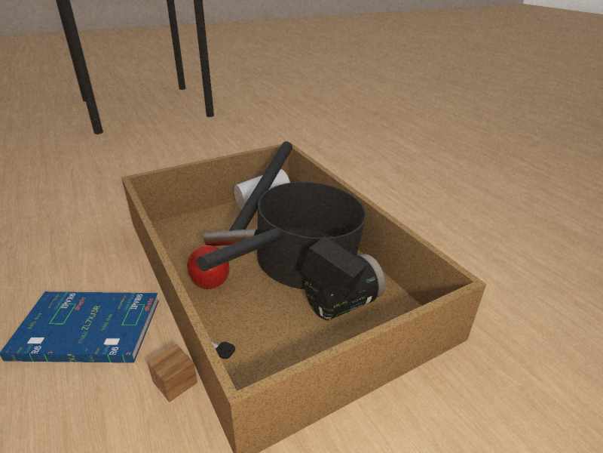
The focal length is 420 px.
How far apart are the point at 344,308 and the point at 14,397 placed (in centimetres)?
48.9

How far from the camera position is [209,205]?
1.01 meters

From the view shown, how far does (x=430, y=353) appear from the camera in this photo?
2.107 feet

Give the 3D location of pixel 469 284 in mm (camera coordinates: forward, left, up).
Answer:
(621, -245, -84)

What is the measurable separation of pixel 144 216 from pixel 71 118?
98.3 centimetres

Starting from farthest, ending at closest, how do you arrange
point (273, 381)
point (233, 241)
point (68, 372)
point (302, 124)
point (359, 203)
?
point (302, 124) > point (359, 203) > point (233, 241) > point (68, 372) > point (273, 381)

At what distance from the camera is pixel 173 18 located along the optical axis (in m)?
1.67

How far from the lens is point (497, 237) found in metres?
0.93

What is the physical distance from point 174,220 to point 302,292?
0.37 m

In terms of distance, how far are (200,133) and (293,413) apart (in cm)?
108.5

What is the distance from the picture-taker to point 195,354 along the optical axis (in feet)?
1.96

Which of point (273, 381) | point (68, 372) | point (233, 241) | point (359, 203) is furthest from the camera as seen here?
point (359, 203)

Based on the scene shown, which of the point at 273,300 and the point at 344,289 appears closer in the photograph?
the point at 344,289

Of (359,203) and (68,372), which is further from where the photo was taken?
(359,203)

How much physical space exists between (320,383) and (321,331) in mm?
173

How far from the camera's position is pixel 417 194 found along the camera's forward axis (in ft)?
3.57

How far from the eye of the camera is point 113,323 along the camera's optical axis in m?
0.68

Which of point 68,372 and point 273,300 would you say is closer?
point 68,372

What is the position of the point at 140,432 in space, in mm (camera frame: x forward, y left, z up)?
(551, 209, -267)

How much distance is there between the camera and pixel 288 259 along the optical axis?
2.414ft

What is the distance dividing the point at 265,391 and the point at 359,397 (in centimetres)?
18.0

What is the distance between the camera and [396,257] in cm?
77.6

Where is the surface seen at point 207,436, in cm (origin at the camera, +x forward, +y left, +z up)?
(54.8, 12.1, -27.1)
